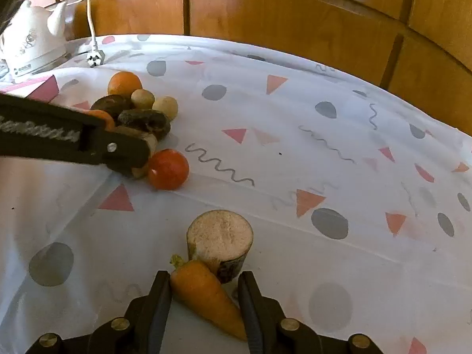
Determine whether the red tomato located at <168, 169> is wider than 5 cm. Format: JSON
=> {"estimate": false}
For this image, determine the depth of the white electric kettle located at <31, 42>. (Unit: cm) A rough figure will do. Format: JSON
=> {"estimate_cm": 31}
Is the red tomato located at <168, 169> nearer the camera than the small carrot located at <199, 289>, or is it the reverse? Format: JSON
=> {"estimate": "small carrot"}
